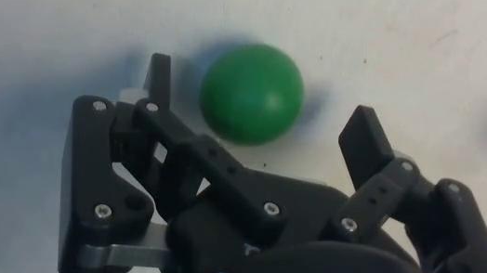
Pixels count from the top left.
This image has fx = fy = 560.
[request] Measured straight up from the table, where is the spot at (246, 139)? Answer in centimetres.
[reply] 3.9 centimetres
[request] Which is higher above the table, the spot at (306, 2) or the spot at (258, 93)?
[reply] The spot at (258, 93)
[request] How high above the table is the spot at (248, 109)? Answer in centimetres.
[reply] 4.0 centimetres
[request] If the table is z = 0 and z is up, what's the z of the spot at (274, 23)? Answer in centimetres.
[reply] 0.0 centimetres
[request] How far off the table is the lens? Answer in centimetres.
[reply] 23.0 centimetres
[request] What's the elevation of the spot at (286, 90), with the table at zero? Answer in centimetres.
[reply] 3.7 centimetres
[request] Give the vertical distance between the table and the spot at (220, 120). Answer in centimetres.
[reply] 3.6 centimetres
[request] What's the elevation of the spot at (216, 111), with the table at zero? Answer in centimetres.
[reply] 3.3 centimetres
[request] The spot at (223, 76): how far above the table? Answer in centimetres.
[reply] 2.8 centimetres
